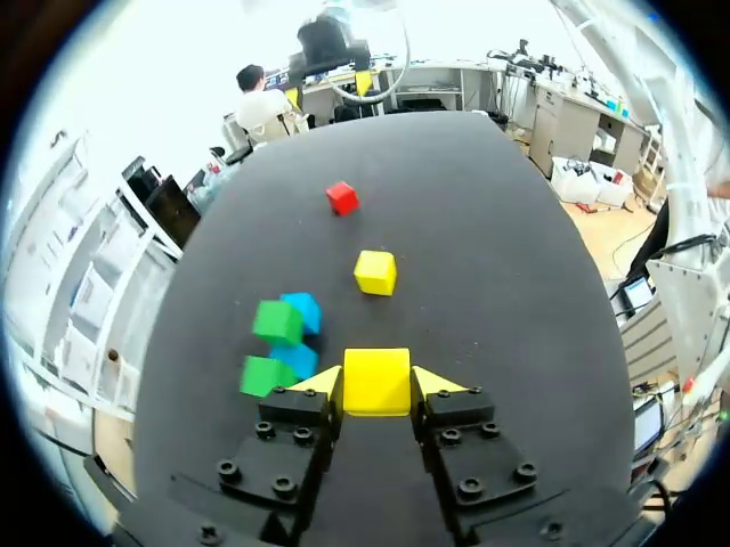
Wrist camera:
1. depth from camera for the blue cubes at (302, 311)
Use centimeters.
21.1 cm
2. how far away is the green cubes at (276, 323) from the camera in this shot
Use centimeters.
17.6 cm
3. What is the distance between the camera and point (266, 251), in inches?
12.4 in
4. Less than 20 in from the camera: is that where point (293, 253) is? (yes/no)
yes
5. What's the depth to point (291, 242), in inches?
12.4 in
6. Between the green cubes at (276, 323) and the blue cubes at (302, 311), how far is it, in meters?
0.037 m
